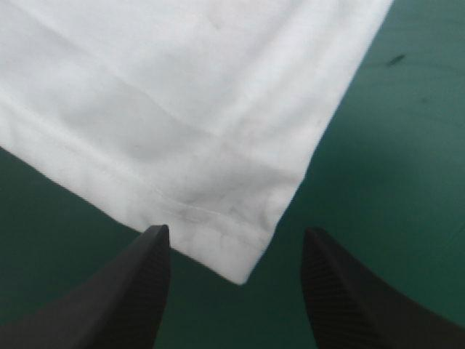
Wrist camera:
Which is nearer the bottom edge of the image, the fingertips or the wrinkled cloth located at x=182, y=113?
the fingertips
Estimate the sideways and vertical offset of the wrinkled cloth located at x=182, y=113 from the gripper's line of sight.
2.1cm left, then 4.0cm up
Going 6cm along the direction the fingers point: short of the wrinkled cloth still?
no
